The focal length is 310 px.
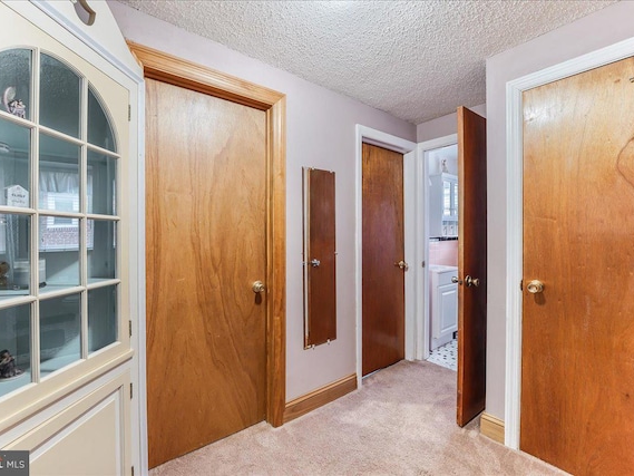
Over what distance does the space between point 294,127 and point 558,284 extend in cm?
176

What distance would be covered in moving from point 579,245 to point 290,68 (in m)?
1.90

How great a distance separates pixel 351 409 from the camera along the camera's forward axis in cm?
217

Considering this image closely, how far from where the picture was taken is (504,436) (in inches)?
71.7

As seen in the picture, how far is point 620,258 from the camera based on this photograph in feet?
4.85

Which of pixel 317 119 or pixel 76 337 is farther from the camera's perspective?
pixel 317 119

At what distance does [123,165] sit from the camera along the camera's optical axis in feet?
4.26

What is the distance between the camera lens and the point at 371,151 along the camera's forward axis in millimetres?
2714

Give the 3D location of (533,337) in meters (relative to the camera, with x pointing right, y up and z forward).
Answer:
(1.19, -0.55, 1.74)

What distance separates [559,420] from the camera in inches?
65.0

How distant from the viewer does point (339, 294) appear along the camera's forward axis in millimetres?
2338

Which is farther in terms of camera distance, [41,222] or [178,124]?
[178,124]

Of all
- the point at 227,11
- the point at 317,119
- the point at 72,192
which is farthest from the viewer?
the point at 317,119

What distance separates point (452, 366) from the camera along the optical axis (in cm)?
291

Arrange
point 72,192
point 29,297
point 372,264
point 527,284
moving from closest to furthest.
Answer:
point 29,297 < point 72,192 < point 527,284 < point 372,264

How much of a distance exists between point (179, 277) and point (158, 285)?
11 cm

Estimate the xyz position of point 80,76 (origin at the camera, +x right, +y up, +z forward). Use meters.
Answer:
(-0.85, 0.58, 1.08)

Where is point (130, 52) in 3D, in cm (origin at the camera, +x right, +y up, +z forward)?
(-83, 82, 135)

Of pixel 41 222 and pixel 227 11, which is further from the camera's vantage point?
pixel 227 11

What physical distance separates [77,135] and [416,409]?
2462 millimetres

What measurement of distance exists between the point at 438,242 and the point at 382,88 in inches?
90.9

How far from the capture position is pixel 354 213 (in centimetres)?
244

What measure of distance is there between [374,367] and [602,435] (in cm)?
155
